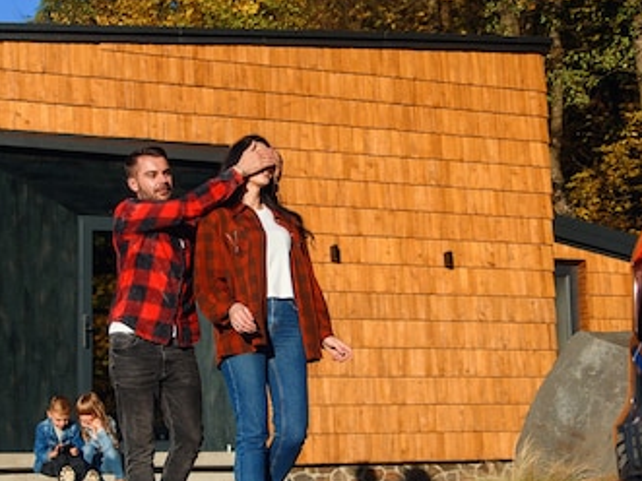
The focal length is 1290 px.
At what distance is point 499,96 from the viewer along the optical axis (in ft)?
49.3

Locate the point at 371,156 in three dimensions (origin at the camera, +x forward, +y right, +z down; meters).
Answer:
(14.24, 0.55, -0.92)

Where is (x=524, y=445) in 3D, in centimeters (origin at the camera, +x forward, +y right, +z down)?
(1187, 188, 189)

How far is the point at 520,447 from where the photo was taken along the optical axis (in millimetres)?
12006

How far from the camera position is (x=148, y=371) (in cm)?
615

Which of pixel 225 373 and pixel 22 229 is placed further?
pixel 22 229

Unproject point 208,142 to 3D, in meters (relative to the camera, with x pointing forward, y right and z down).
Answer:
(13.60, -1.18, -1.02)

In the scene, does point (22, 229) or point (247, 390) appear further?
point (22, 229)

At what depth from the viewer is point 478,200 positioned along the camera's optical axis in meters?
14.7

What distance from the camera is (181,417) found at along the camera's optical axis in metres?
6.26

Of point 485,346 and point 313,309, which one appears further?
point 485,346

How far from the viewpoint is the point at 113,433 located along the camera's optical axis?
11.7 m

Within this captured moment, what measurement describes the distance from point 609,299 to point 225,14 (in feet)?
51.1

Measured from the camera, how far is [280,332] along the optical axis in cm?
611

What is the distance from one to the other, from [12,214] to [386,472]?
4.72m

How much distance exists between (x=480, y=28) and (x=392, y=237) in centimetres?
1738

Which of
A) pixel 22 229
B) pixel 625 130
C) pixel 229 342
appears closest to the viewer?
pixel 229 342

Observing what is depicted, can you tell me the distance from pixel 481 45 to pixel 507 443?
4572 millimetres

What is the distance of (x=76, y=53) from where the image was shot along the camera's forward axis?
43.1ft

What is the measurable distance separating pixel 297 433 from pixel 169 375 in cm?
68

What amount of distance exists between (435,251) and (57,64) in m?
4.49

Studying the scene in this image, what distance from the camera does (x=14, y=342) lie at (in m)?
12.8

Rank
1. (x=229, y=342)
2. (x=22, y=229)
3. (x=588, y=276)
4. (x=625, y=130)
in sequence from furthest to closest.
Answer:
(x=625, y=130)
(x=588, y=276)
(x=22, y=229)
(x=229, y=342)
